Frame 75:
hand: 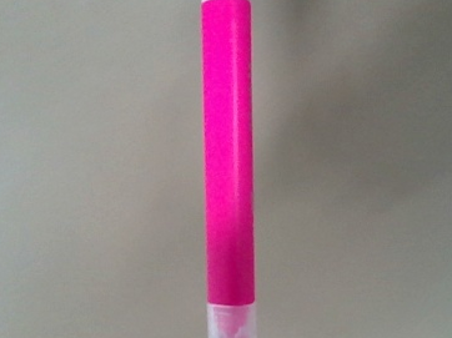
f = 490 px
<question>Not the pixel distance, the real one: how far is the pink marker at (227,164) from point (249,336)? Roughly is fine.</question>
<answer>about 5 cm</answer>
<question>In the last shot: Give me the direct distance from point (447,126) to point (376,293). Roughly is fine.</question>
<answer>about 11 cm</answer>
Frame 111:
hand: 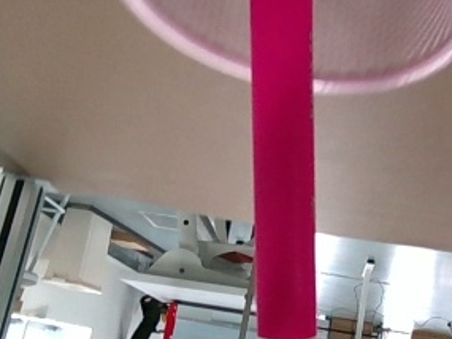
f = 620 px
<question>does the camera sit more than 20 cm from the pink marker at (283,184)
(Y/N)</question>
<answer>N</answer>
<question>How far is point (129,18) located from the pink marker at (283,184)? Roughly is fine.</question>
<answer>about 25 cm</answer>
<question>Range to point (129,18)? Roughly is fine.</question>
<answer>about 36 cm</answer>
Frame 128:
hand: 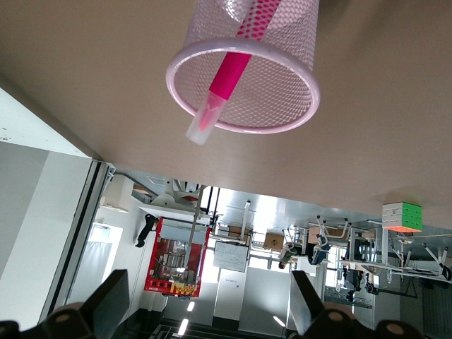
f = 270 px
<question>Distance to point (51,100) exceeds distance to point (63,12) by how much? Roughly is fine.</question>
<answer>about 18 cm</answer>
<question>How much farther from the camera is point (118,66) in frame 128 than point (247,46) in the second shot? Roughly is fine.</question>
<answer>13 cm</answer>
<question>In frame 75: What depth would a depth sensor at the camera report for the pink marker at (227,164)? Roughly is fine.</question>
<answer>about 14 cm</answer>
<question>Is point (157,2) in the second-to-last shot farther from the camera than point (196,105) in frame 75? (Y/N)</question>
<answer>N</answer>
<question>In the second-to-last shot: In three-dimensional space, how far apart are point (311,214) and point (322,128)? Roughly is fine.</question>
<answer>about 32 cm</answer>
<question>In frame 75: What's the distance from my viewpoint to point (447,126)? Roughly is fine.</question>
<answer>about 22 cm</answer>
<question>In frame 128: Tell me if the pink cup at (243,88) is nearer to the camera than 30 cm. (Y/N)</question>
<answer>Y</answer>
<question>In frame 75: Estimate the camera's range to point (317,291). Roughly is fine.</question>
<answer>about 28 cm</answer>
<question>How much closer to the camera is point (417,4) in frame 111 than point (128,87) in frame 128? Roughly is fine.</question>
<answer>18 cm</answer>
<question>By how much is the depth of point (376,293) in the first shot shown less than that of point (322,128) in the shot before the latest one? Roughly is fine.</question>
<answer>18 cm</answer>
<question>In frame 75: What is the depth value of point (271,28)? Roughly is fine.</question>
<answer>about 21 cm</answer>
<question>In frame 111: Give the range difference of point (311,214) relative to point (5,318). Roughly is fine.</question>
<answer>about -61 cm</answer>
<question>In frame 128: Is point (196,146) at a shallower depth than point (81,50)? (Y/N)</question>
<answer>N</answer>
